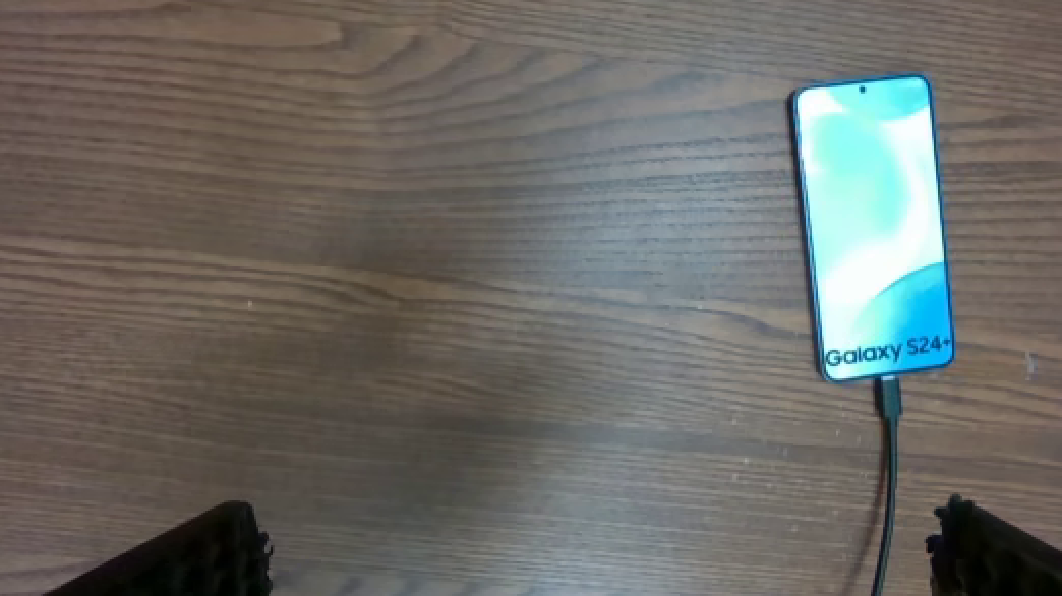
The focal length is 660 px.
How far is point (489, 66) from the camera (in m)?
0.336
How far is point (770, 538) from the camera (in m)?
0.365
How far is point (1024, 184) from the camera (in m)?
0.362
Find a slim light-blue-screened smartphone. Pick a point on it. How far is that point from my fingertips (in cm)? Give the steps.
Where the fingertips would meet: pixel (576, 542), depth: about 9.5 cm
Slim light-blue-screened smartphone: pixel (863, 121), depth: about 34.4 cm
Ahead = object depth - fingertip depth = 34.4 - 9.5 = 24.9 cm
Right of the fingertips: about 14.8 cm
Down from the fingertips: about -13.2 cm
Straight-line distance = sqrt(ahead^2 + right^2 + down^2) = sqrt(24.9^2 + 14.8^2 + (-13.2)^2) = 31.8 cm
